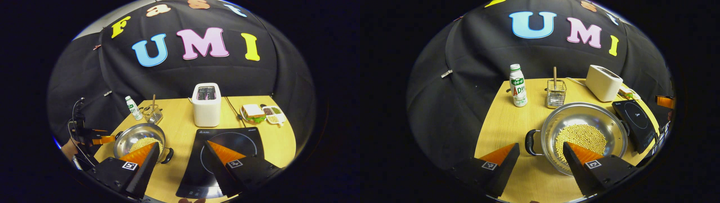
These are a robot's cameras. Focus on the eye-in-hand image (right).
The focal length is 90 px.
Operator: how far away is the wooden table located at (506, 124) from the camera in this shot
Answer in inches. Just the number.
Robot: 12.5
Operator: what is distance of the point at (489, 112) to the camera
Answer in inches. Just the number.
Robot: 14.4
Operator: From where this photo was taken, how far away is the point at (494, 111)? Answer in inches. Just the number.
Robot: 14.6
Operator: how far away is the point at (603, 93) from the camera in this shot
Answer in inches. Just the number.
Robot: 15.4
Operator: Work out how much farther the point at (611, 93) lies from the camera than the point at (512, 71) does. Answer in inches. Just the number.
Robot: 2.7
